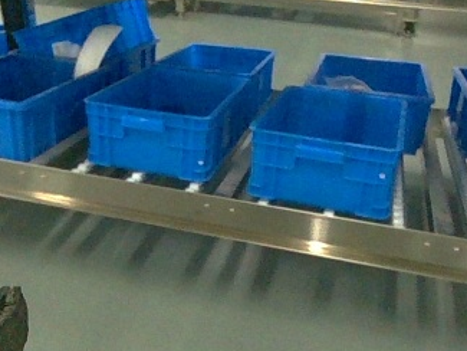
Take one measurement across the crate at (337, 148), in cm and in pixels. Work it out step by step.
Actual size ≈ 30.7 cm
Edge pixels: (253, 134), (400, 160)
Size in pixels = √((400 - 253)² + (160 - 134)²) = 149 px
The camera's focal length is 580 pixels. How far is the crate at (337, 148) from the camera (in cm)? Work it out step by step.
Depth = focal length × actual size / size in pixels = 580 × 30.7 / 149 = 119.5 cm
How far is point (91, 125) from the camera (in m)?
1.388
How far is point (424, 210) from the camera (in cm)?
133.7
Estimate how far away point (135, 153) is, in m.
1.384
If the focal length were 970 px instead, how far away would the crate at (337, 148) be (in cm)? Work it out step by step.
Depth = focal length × actual size / size in pixels = 970 × 30.7 / 149 = 199.9 cm
